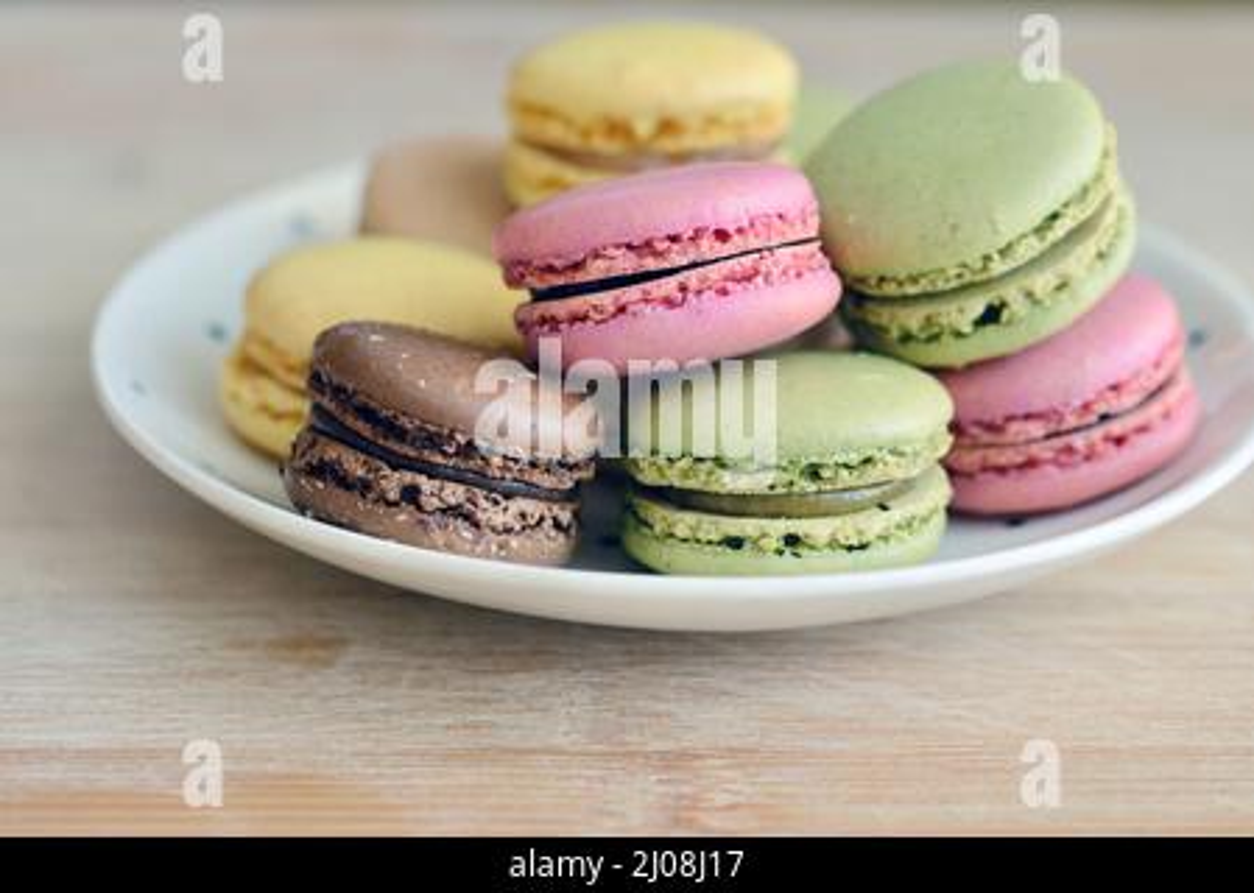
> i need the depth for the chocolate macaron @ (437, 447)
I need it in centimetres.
The depth is 37.5 centimetres.
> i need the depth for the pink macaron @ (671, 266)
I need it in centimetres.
The depth is 37.9 centimetres.
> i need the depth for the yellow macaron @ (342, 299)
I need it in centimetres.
The depth is 41.7 centimetres.
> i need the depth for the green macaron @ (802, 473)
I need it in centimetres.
The depth is 37.6 centimetres.
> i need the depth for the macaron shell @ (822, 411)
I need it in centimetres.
The depth is 37.8 centimetres.
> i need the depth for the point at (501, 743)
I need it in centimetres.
The depth is 36.4 centimetres.
